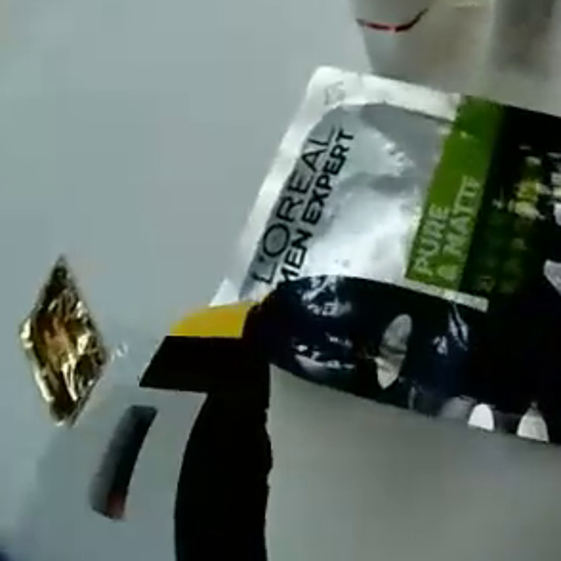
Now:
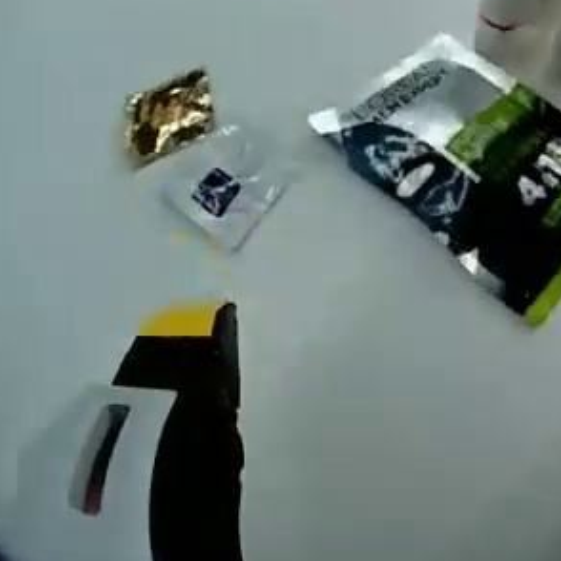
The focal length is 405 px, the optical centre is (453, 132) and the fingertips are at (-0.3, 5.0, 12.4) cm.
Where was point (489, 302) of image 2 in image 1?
out of view
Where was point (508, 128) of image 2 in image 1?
[485, 186]
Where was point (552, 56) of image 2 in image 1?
[498, 31]
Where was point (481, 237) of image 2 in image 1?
[526, 389]
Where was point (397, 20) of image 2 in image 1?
[268, 70]
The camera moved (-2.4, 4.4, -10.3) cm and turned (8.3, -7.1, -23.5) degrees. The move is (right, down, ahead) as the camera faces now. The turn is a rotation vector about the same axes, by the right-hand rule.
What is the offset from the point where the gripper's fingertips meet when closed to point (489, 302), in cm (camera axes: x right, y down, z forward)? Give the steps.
Match in image 1: out of view, so can't triangulate
Estimated depth: about 17.3 cm
Right of the camera: about 1.6 cm
Down from the camera: about 7.8 cm
Offset = (right, down, depth) - fingertips = (1.6, 7.8, 17.3) - (-0.3, 5.0, 12.4) = (1.9, 2.8, 4.9) cm
Between the fingers? no
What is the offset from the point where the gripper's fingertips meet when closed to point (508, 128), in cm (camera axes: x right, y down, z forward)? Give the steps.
Match in image 1: (485, 186)
Lens distortion: small
Corrected for the turn = (485, 186) rotated by (-8.3, 7.1, 23.5) degrees = (499, 266)
Disparity in y = 266 - 128 = 138 px
Pixels from centre = 266 - 132 = 134 px
Depth = (focal length * move down - pixels from centre * move ahead) / disparity = (405 * 4.4 - 134 * (-10.3)) / 138 = (1782 - (-1380.2)) / 138 = 3162.2 / 138 = 22.9 cm
Right of the camera = (x - centre x) * depth / focal length = (508 - 453) * 22.9 / 405 = 3.1 cm
Down from the camera = (y - centre y) * depth / focal length = (128 - 132) * 22.9 / 405 = -0.2 cm
Offset = (right, down, depth) - fingertips = (3.1, -0.2, 22.9) - (-0.3, 5.0, 12.4) = (3.4, -5.2, 10.5) cm
Between the fingers? no
